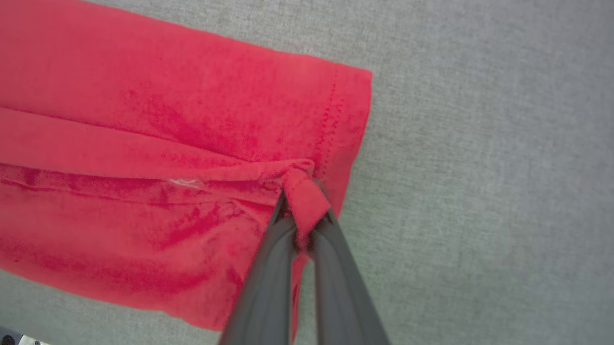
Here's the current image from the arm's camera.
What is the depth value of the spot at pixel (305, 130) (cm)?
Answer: Its depth is about 11.4 centimetres.
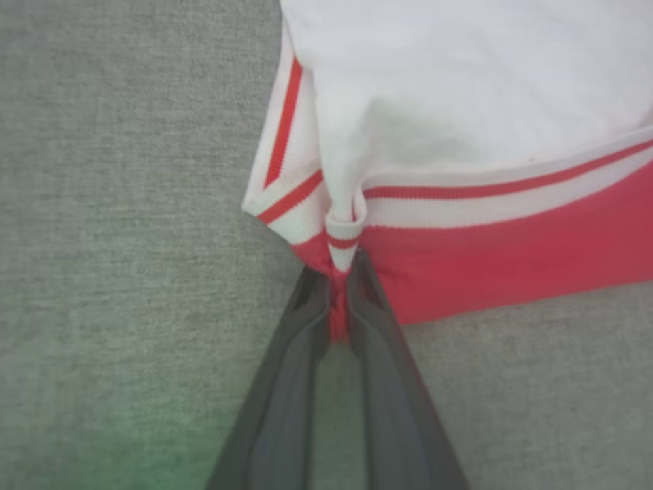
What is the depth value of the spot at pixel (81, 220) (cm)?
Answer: Its depth is about 9.4 centimetres.
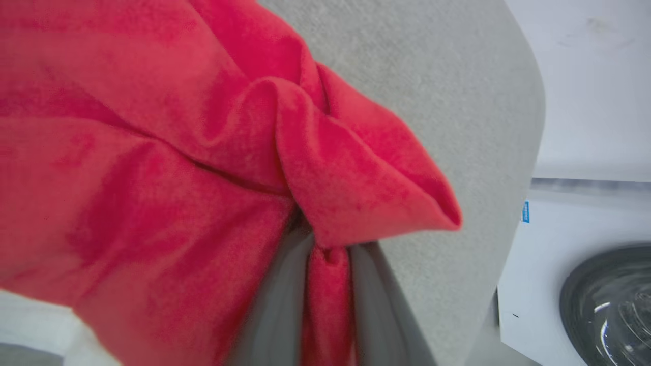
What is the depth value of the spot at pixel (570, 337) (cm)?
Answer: Its depth is about 64.6 centimetres.
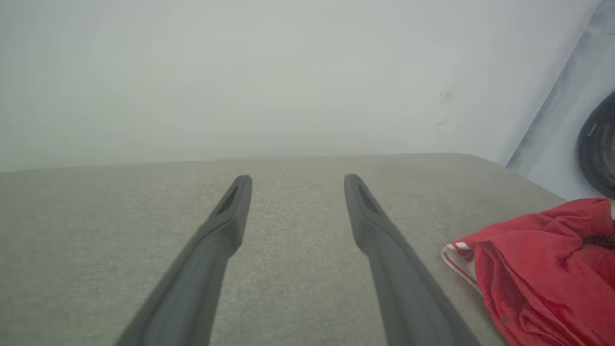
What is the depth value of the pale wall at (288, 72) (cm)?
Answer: Its depth is about 54.9 centimetres.
